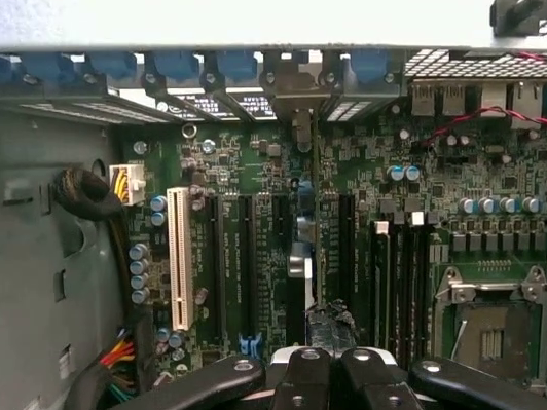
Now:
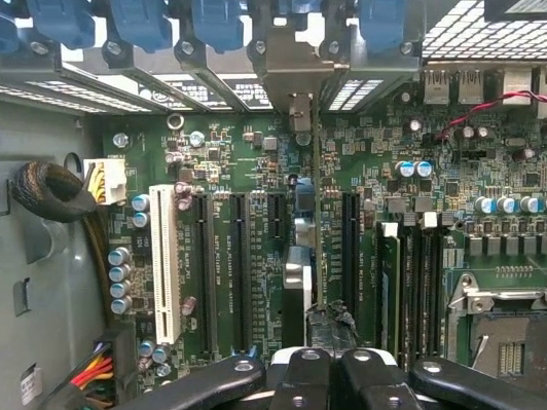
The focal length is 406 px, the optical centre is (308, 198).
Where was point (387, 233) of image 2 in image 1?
[379, 231]
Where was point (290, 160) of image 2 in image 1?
[292, 165]
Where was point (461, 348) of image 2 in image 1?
[446, 335]
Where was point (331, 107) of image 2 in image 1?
[329, 119]
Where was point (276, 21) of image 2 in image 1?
[282, 55]
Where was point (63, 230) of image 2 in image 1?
[93, 228]
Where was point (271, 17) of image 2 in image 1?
[279, 54]
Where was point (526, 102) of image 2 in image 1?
[501, 115]
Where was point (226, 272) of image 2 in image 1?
[235, 266]
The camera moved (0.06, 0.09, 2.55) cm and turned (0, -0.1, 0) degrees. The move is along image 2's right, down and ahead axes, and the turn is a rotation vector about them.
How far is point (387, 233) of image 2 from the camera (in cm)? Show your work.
In image 1: (379, 231)
Lens distortion: small
Corrected for the turn = (379, 231) rotated by (0, 0.1, 0) degrees = (380, 231)
Disparity in x = 380 - 387 = -7 px, too small to triangulate
Depth ≈ 20.9 cm
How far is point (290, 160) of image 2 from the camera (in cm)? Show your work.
In image 1: (292, 165)
Lens distortion: small
Corrected for the turn = (292, 165) rotated by (0, 0.1, 0) degrees = (293, 165)
Disparity in y = 165 - 160 = 5 px, too small to triangulate
Depth ≈ 22.4 cm
